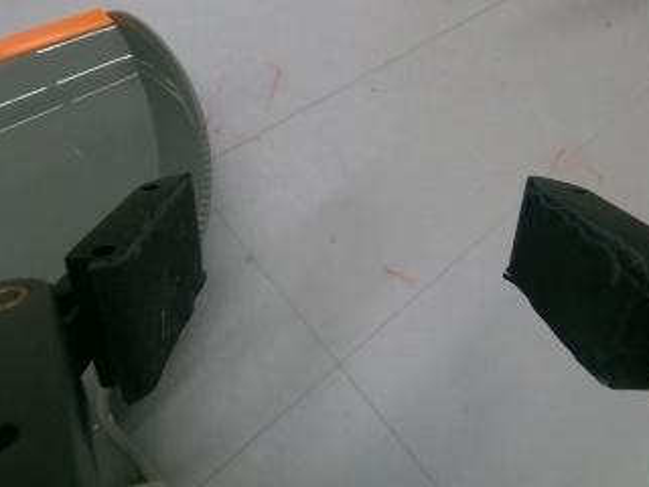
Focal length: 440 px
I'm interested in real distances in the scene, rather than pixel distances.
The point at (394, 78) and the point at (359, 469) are 0.169 m apart.
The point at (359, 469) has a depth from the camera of 0.142 m.
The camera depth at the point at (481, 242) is 0.183 m.
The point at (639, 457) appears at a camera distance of 0.160 m.
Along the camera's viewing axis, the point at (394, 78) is 0.211 m out.
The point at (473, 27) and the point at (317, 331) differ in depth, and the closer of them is the point at (317, 331).
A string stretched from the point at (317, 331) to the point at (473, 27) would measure 0.186 m.
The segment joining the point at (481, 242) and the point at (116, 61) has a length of 0.173 m.
